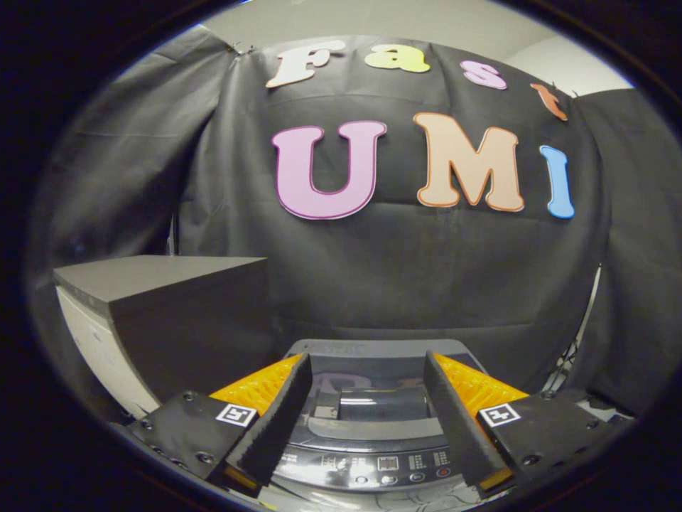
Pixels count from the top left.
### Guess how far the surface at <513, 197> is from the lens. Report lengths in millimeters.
~477 mm

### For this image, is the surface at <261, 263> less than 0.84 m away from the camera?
yes

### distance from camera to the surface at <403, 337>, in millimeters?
~576 mm

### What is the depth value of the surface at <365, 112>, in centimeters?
~51.2 cm

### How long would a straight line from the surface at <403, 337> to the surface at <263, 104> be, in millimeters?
~906 mm

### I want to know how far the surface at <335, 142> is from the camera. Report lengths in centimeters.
~53.4 cm

